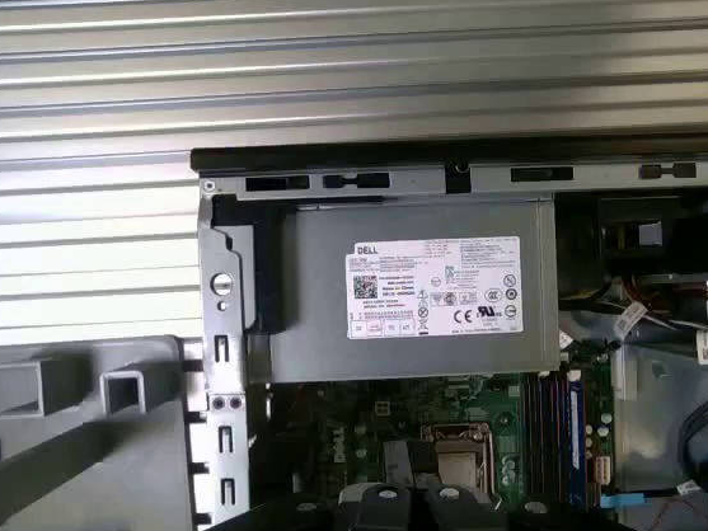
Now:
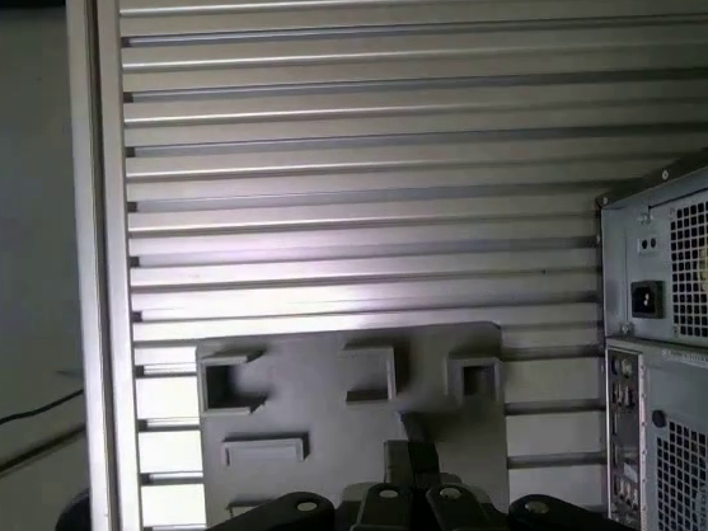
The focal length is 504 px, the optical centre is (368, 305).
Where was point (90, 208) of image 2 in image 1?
out of view
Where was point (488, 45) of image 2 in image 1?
[161, 68]
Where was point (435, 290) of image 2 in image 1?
[117, 305]
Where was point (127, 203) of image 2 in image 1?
out of view
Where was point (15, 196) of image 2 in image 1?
out of view
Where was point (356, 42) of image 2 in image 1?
[35, 69]
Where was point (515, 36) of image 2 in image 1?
[186, 59]
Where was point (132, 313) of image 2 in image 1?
out of view
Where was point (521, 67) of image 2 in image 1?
[193, 90]
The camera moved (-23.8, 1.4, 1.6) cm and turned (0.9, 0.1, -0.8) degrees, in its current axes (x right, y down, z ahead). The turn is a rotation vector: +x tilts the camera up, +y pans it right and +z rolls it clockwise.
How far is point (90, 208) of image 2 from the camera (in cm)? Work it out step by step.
Same point in image 1: out of view, so can't triangulate
Estimated depth: about 36.1 cm
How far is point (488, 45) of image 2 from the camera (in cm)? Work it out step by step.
Same point in image 1: (161, 68)
Lens distortion: small
Corrected for the turn = (161, 68) rotated by (-0.9, -0.1, 0.8) degrees = (165, 75)
Shift in x = 165 - 488 = -323 px
Pixels from centre = 165 - 368 = -203 px
Depth = (focal length * move right - pixels from centre * move ahead) / shift = (504 * (-23.8) - (-203) * 1.6) / (-323) = (-11995.2 - (-324.8)) / (-323) = -11670.4 / (-323) = 36.1 cm
